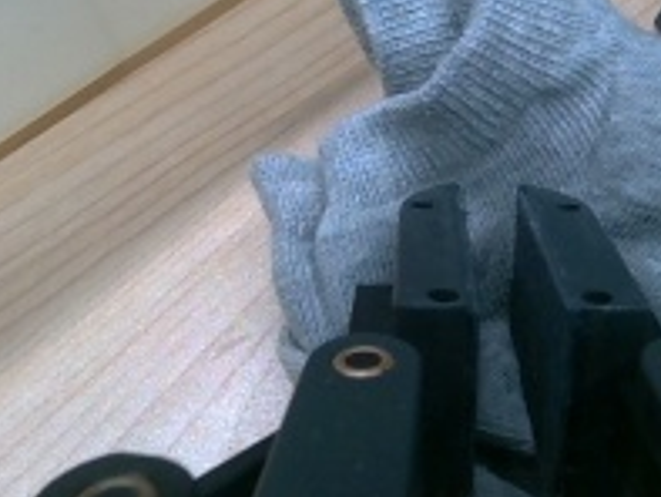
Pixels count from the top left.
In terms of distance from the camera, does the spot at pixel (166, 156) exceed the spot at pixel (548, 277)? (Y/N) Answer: Y
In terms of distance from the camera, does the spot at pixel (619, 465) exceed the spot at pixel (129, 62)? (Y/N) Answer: N
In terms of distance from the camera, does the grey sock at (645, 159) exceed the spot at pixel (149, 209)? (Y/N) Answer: N
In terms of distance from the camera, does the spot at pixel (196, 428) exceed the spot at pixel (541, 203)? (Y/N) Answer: Y
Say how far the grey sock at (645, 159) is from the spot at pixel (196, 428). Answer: Roughly 7.7 cm in a straight line.
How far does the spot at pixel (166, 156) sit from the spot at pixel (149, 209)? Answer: approx 1.3 cm
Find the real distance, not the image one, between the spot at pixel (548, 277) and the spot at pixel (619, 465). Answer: I'd say 2.0 cm.
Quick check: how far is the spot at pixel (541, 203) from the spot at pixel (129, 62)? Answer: It comes to 10.7 cm.
